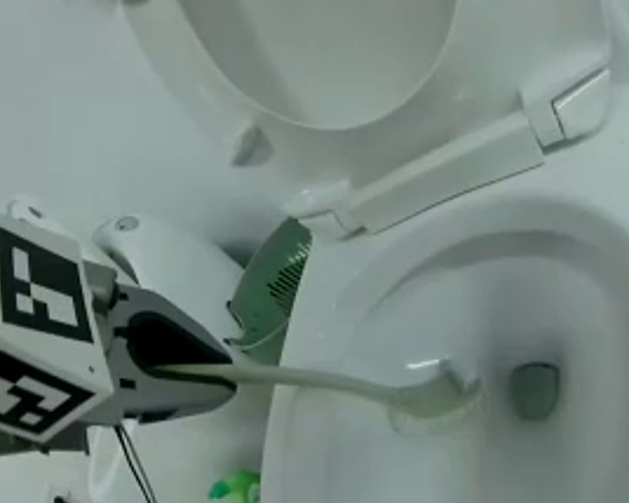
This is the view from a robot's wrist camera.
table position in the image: no table visible
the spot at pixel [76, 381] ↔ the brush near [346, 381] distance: 24.2 cm
